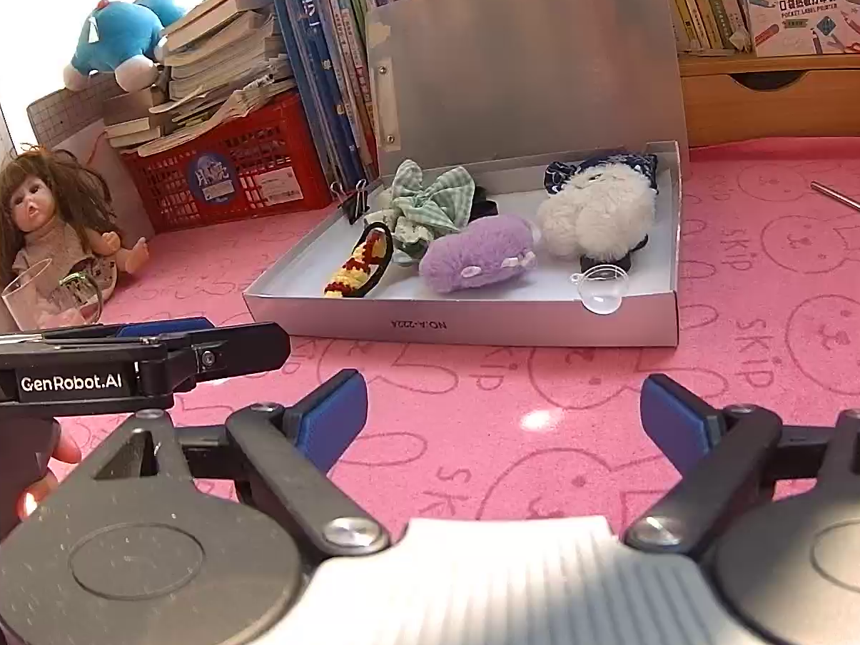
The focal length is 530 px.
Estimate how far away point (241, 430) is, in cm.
7.8
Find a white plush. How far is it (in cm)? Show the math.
Pixel: (599, 217)
Edges: (552, 253), (646, 179)
Size in pixels = √((646 − 552)² + (253 − 179)²) = 120 px
True size ≈ 8.1 cm
Distance from the camera = focal length × true size / size in pixels = 530 × 8.1 / 120 = 35.8 cm
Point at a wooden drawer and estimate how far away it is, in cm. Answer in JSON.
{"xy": [801, 104], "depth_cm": 43.3}
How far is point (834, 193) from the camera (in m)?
0.36
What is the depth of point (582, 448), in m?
0.23
